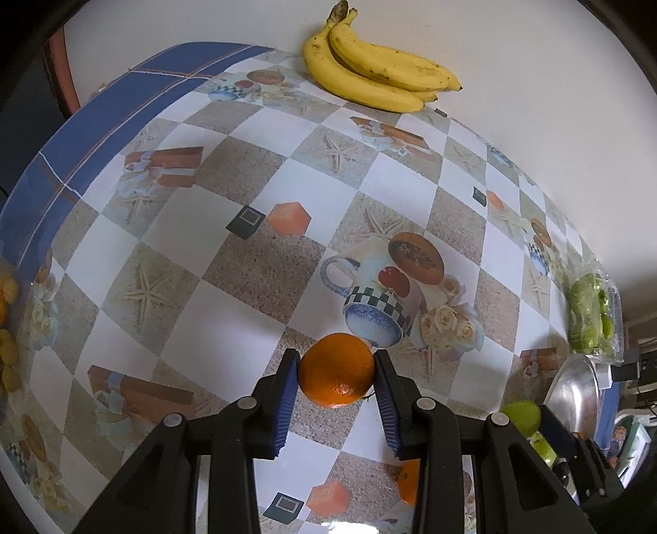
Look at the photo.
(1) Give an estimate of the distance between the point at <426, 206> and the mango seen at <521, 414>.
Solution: 20.0 centimetres
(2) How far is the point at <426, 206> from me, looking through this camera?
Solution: 21.4 centimetres
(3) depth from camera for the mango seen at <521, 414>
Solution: 13.7 centimetres
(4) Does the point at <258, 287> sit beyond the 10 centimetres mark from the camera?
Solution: yep
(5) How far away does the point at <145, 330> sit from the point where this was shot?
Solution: 13.5 centimetres
